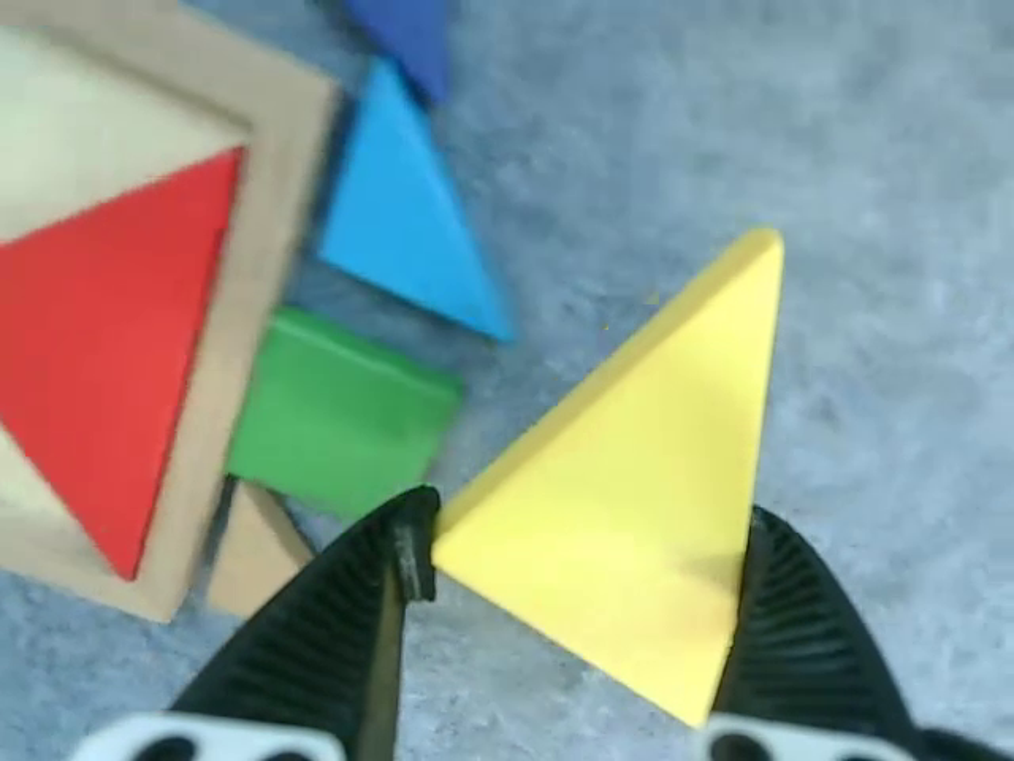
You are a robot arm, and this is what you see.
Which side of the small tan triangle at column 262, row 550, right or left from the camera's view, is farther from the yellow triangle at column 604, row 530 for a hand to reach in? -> left
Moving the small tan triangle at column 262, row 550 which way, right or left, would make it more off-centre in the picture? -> left
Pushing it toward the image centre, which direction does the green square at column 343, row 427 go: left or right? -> right
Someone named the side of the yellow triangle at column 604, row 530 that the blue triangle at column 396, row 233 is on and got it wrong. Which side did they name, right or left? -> right
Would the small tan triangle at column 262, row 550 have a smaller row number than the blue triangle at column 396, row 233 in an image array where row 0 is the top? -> no
